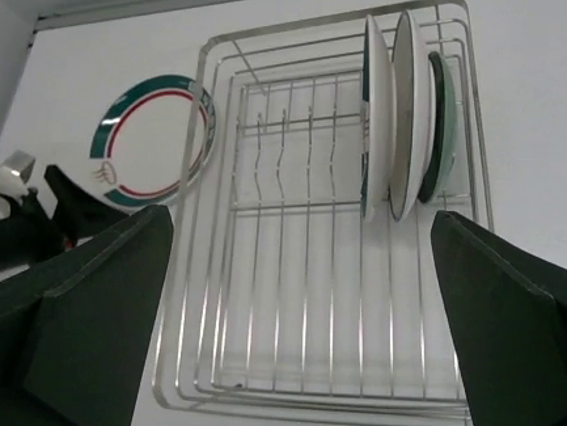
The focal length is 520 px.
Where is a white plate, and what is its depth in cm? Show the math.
Position in the image: (411, 72)
Edges: (409, 210), (413, 20)
Apparent span = sqrt((413 - 409)^2 + (210 - 20)^2) = 190 px
Physical span ≈ 16.1 cm
Depth = focal length * physical span / apparent span = 520 * 16.1 / 190 = 44.1 cm
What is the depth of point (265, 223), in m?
0.61
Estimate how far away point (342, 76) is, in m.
0.66
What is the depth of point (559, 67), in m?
0.57
